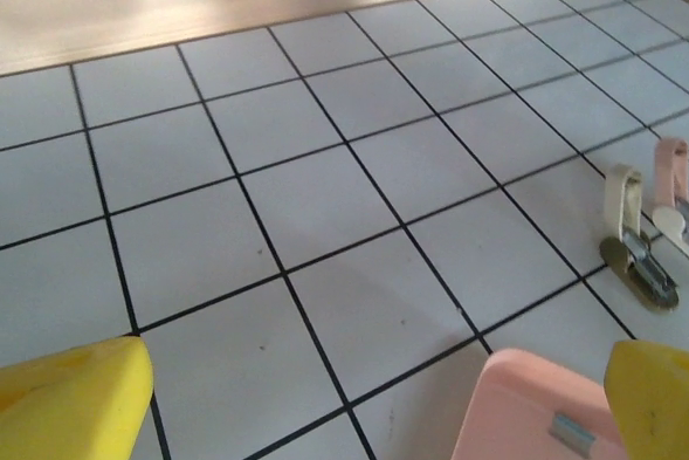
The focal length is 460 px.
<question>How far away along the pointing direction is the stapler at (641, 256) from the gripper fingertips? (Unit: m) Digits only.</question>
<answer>0.219</answer>
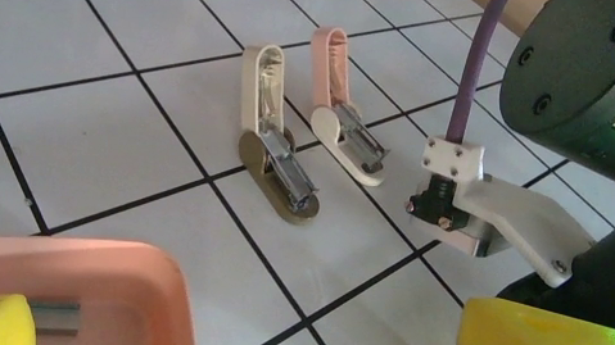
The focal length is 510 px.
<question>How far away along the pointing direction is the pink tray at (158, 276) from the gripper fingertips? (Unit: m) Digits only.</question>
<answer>0.104</answer>
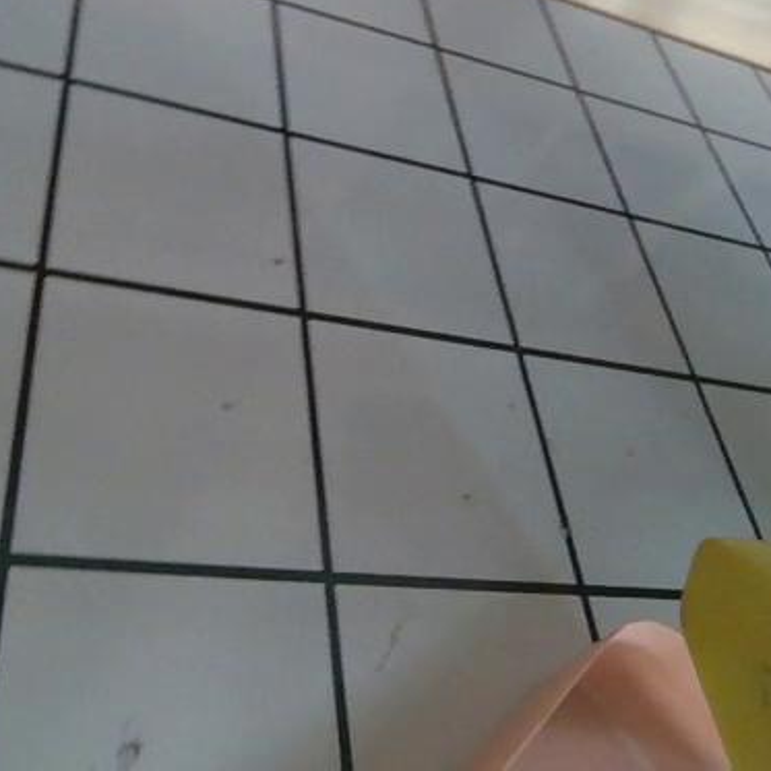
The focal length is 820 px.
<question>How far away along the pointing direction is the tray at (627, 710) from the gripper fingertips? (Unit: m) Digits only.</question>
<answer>0.104</answer>
